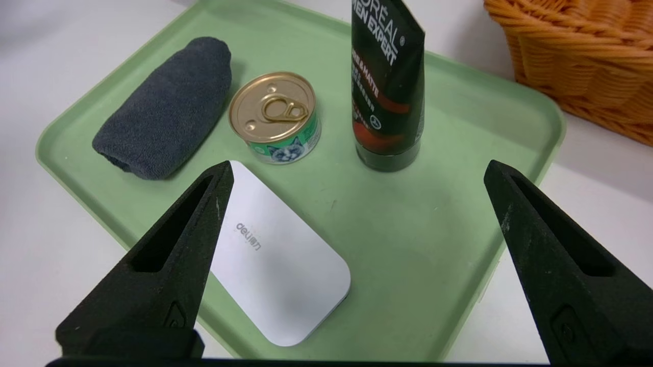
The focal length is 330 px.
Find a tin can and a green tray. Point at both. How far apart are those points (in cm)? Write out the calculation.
Tin can: at (273, 116), depth ~ 24.0 cm
Green tray: at (406, 222), depth ~ 22.4 cm
Difference across the image ~ 12.0 cm
Depth difference = 24.0 - 22.4 = 1.6 cm
Total distance = sqrt(difference across the image**2 + depth difference**2) = sqrt(12.0**2 + 1.6**2) = 12.1 cm
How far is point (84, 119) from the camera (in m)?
0.322
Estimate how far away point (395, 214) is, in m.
0.228
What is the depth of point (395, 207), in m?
0.231
